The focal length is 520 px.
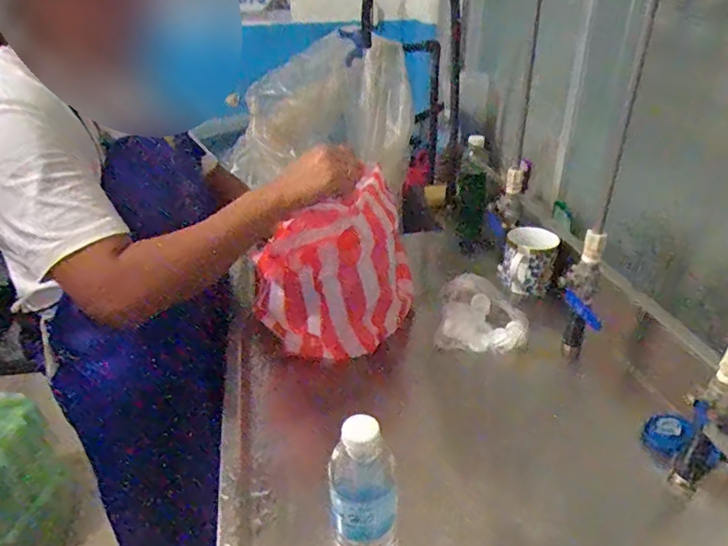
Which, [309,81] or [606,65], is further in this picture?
[309,81]

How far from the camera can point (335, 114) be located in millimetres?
1216

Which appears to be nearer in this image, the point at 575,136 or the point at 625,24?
the point at 625,24

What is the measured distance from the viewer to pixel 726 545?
584 mm

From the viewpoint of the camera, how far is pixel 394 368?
2.726 ft

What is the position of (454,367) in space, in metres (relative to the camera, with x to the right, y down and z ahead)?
(0.142, 0.149, 0.821)

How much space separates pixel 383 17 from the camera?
153.0 centimetres

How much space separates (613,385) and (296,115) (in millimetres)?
895

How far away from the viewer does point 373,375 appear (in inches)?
32.39

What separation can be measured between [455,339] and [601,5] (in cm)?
62.5

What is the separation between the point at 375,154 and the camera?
1170mm

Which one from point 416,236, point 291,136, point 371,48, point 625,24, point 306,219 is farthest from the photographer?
point 416,236

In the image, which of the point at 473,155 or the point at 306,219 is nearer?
the point at 306,219

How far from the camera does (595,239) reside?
719 mm

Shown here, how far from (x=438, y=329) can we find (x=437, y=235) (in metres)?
0.640

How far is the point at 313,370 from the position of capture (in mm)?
813

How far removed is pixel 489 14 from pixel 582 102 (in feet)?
2.190

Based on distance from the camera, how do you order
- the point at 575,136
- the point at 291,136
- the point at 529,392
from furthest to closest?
the point at 291,136, the point at 575,136, the point at 529,392

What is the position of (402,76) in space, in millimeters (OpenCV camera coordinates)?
(84, -433, 1155)

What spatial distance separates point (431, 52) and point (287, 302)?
750mm

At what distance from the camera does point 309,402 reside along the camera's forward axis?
2.583ft

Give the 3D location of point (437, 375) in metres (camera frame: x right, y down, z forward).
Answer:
(0.115, 0.161, 0.819)

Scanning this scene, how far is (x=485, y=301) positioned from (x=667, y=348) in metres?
0.285
